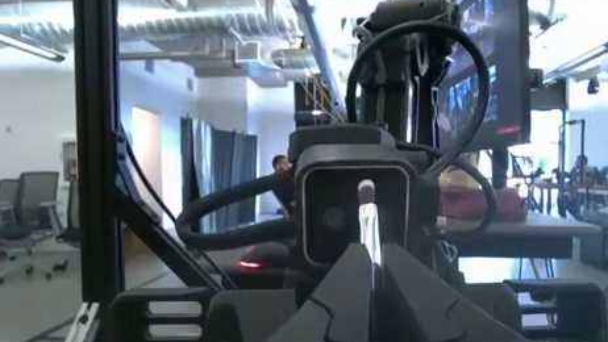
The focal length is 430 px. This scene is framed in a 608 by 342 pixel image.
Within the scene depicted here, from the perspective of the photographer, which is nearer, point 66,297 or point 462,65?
point 462,65

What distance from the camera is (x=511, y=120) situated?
751 mm

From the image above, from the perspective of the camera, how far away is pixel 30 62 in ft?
15.062

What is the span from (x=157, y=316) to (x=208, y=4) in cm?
448.8

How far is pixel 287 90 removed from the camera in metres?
5.124

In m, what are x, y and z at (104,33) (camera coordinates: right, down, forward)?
(-0.212, -0.146, 0.476)

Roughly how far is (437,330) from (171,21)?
4.657 metres

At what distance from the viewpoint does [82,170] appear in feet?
1.548

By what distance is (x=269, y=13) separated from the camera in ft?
13.949

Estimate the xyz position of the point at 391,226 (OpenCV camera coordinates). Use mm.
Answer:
(37, 24, 177)

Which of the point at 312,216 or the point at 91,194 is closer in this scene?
the point at 312,216

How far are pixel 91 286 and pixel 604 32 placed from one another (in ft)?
16.021

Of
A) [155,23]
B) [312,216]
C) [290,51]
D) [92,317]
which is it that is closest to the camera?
[312,216]

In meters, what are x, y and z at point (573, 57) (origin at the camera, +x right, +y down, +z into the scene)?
(2.624, -1.111, 4.015)

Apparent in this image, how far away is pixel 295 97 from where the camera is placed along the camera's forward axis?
5038 mm

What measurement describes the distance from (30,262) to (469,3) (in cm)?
439.3

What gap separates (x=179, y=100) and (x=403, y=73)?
4.936 m

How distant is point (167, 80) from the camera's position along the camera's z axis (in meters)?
4.978

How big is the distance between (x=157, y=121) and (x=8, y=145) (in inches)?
56.83

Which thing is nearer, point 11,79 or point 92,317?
point 92,317

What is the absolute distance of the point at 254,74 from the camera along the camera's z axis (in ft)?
16.528

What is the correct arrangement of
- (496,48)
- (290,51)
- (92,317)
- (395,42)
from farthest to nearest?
(290,51), (496,48), (92,317), (395,42)

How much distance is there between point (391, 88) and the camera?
1.106 feet
